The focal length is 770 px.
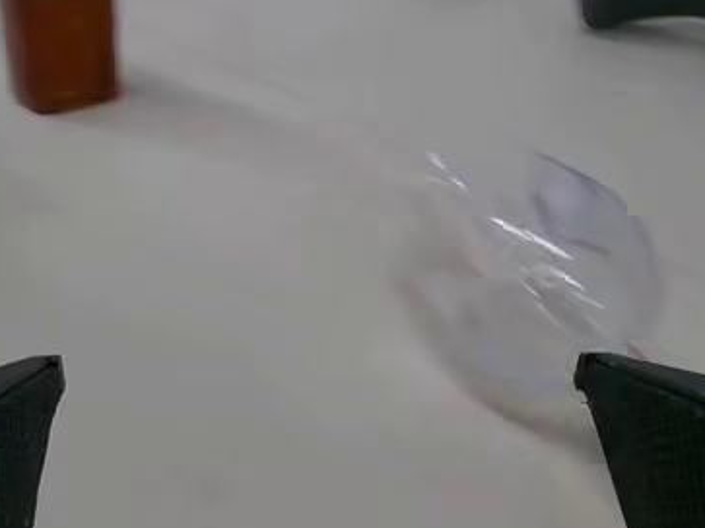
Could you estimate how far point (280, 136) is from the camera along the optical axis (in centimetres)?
41.5

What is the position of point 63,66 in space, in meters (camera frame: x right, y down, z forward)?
(-0.154, -0.106, 0.397)

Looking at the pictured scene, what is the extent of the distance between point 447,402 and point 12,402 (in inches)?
7.50

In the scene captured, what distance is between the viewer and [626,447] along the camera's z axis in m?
0.097

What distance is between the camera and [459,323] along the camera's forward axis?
287mm

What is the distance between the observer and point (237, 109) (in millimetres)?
439

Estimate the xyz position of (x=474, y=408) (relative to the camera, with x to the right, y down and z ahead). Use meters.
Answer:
(0.039, 0.047, 0.254)

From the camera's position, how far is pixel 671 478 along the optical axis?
86 millimetres

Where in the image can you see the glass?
(537, 280)

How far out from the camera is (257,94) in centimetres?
46.0

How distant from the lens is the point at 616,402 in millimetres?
99

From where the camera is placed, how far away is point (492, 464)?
0.236 m
